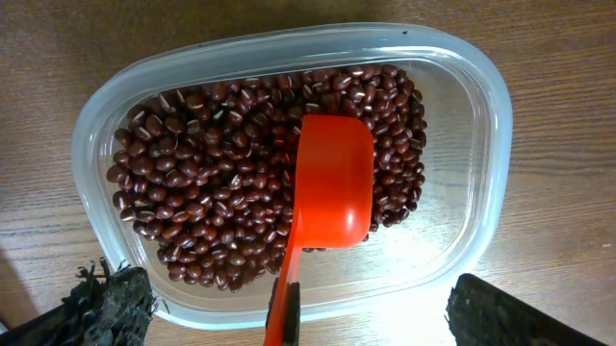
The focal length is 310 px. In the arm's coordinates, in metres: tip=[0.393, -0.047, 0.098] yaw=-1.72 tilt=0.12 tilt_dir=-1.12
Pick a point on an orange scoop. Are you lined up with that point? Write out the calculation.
Orange scoop: at (332, 210)
Where the gripper would land: (297, 233)
Offset right in the image ≈ 0.013 m
Offset up in the image ≈ 0.011 m
Image right, in the arm's axes = (cos(yaw), sin(yaw)) = (cos(-1.72), sin(-1.72)) = (-0.149, -0.989)
Image up, in the arm's axes = (-sin(yaw), cos(yaw)) = (0.989, -0.149)
Move = offset right × image right + offset up × image up = 0.013 × (-0.149, -0.989) + 0.011 × (0.989, -0.149) = (0.009, -0.014) m
Target = tip + move = (0.393, -0.047) + (0.009, -0.014) = (0.402, -0.061) m
Length of the move = √(0.009² + (-0.014)²) = 0.017 m
Lined up (within 0.02 m)? 0.017 < 0.02, so yes
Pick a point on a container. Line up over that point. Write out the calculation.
Container: at (405, 265)
Where the gripper would land: (297, 233)
Offset right in the image ≈ 0.085 m
Offset up in the image ≈ -0.080 m
Image right, in the arm's axes = (cos(yaw), sin(yaw)) = (cos(-1.72), sin(-1.72)) = (-0.149, -0.989)
Image up, in the arm's axes = (-sin(yaw), cos(yaw)) = (0.989, -0.149)
Move = offset right × image right + offset up × image up = 0.085 × (-0.149, -0.989) + (-0.080) × (0.989, -0.149) = (-0.092, -0.072) m
Target = tip + move = (0.393, -0.047) + (-0.092, -0.072) = (0.301, -0.119) m
Length of the move = √((-0.092)² + (-0.072)²) = 0.117 m
Lined up before the move (within 0.02 m)? 0.117 ≥ 0.02, so no
